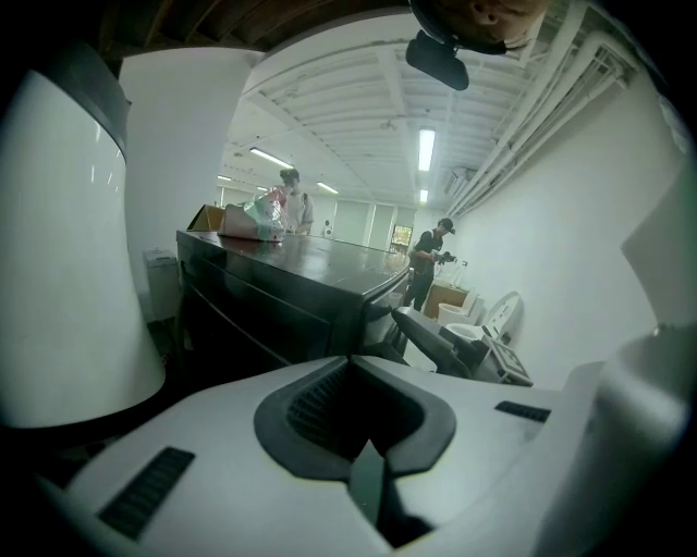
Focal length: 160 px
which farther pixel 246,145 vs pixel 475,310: pixel 246,145
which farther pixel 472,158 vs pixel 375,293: pixel 472,158
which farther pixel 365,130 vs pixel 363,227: pixel 363,227
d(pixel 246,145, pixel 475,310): 17.8 feet
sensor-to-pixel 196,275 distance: 0.7 feet
